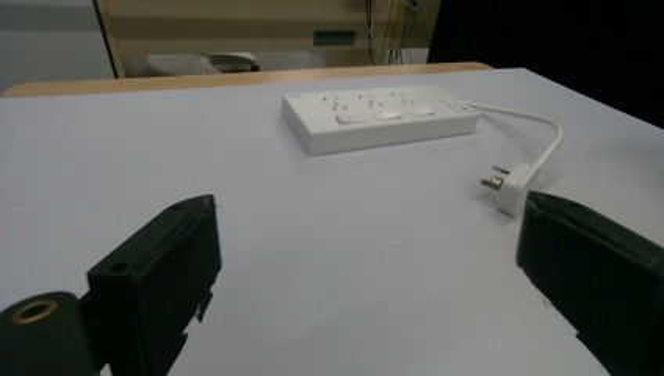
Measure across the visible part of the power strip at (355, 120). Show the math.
Actual size ≈ 21.5 cm
Edges: (289, 125), (477, 112)
Size in the image = √((477 − 289)² + (125 − 112)²) = 188 px
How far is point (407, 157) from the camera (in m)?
0.344
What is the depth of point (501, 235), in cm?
26.8
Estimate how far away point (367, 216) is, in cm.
26.8
